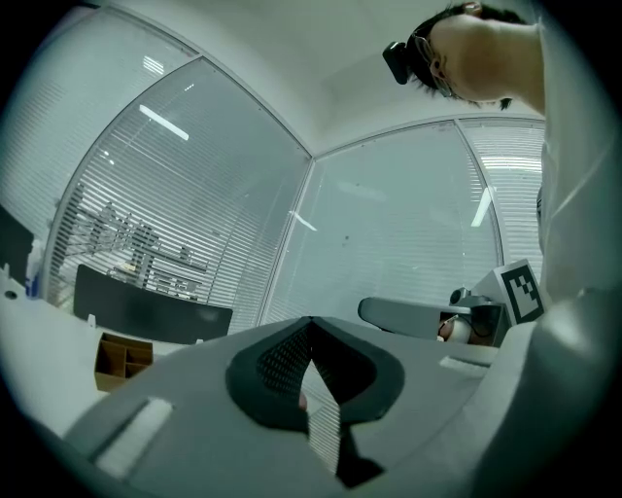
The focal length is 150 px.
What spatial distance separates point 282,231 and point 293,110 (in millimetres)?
1049

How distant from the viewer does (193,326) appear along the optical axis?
539mm

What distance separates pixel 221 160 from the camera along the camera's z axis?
25.71 inches

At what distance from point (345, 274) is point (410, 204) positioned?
0.452 m

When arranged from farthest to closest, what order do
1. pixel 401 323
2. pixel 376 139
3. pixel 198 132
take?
pixel 376 139 > pixel 198 132 > pixel 401 323

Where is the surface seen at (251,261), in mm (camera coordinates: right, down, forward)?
(-364, 93, 850)

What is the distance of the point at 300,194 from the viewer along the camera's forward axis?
1120 mm

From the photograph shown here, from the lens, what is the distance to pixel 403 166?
67.3 cm

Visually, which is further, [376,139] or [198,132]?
[376,139]

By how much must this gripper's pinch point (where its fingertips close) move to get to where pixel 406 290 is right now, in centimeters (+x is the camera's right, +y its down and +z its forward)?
(36.1, 11.9, 38.5)

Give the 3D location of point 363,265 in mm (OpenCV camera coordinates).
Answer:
(239, 87, 638)

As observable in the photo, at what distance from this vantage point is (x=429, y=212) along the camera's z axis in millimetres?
529

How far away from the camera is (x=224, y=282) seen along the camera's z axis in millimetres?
721

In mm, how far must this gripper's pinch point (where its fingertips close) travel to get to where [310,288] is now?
690

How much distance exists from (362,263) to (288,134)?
43.51 inches

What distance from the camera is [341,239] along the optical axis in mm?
764

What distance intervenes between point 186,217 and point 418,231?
1.042 meters

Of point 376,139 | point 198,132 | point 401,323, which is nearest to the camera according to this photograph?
point 401,323

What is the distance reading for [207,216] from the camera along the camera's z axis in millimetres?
640

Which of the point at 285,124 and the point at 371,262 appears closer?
the point at 371,262

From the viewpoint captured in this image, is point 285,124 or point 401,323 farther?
point 285,124

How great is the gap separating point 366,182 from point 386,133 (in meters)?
0.485

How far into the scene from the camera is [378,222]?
2.185 feet

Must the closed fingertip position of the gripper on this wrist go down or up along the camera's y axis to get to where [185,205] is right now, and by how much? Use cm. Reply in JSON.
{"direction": "up", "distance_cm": 24.2}

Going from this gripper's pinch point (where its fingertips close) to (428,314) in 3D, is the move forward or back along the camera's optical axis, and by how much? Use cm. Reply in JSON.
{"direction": "back", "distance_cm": 2.0}

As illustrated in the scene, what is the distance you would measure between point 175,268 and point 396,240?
3.294ft

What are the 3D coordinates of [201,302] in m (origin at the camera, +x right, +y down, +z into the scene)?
(-0.557, 0.291, 0.616)
